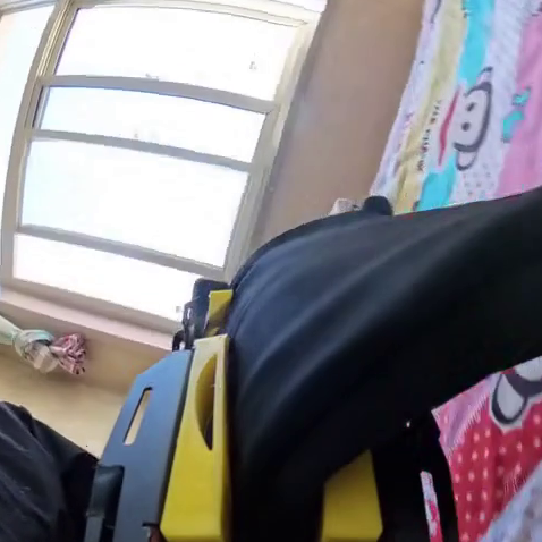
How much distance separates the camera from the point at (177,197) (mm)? 1170 mm.
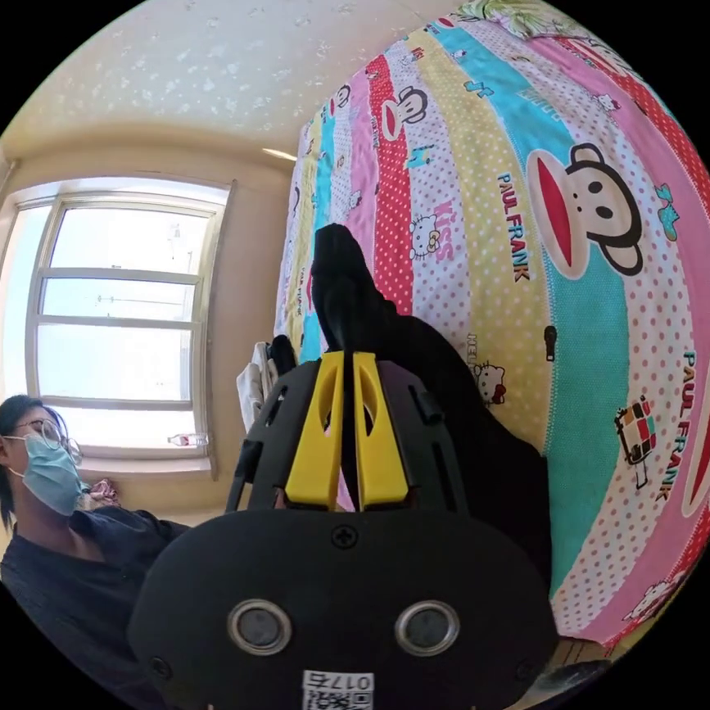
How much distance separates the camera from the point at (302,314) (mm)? 581 mm.
